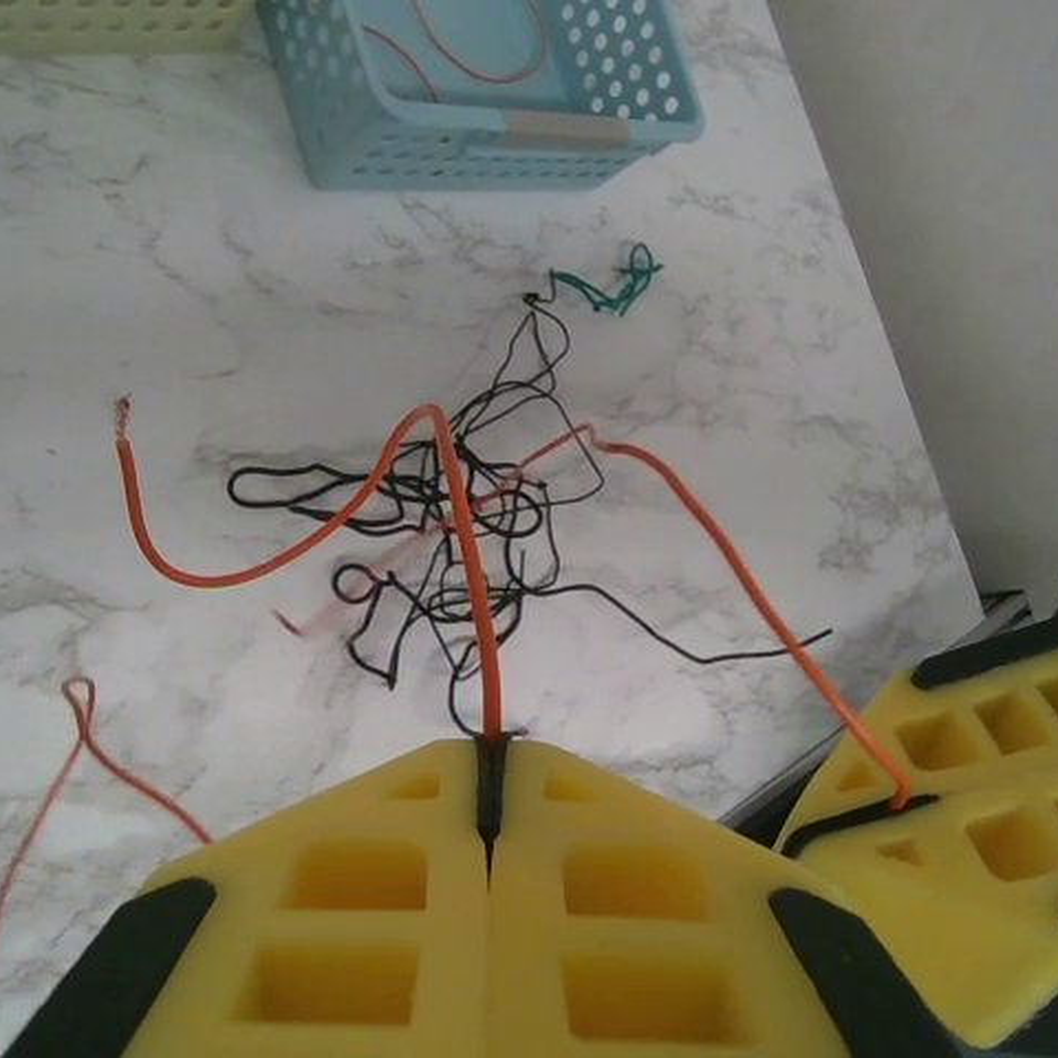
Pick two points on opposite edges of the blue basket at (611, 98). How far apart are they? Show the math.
True size ≈ 21.8 cm
Edges: (285, 94), (695, 94)
Apparent size = 695 − 285 = 410 px
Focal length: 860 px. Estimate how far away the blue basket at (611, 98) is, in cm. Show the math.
Distance from the camera = focal length × true size ÷ apparent size = 860 × 21.8 ÷ 410 = 45.7 cm
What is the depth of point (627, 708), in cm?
45.7
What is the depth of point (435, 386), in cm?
43.2
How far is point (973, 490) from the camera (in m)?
0.725
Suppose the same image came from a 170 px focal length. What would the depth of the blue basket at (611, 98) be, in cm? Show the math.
Distance from the camera = focal length × true size ÷ apparent size = 170 × 21.8 ÷ 410 = 9.0 cm
